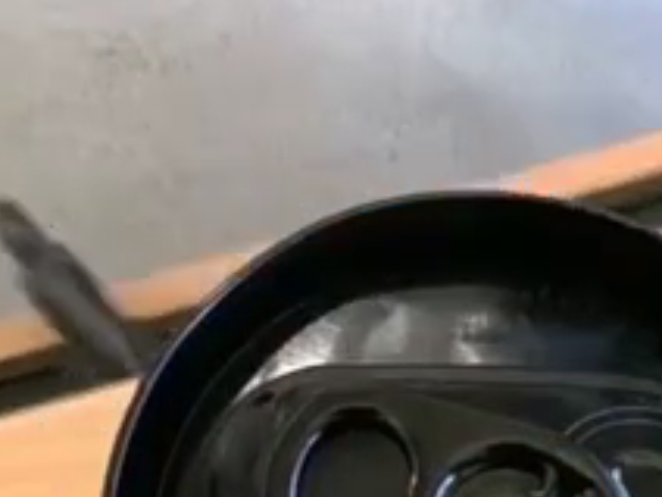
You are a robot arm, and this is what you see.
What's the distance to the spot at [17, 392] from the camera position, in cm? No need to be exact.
approx. 27 centimeters
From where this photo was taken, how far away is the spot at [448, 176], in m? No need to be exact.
approx. 1.32 meters
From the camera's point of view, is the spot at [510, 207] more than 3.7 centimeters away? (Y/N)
Y
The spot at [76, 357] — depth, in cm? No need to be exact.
approx. 27 centimeters
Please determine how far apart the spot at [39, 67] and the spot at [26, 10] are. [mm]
approx. 93 millimeters
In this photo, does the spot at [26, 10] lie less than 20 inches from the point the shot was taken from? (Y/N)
N
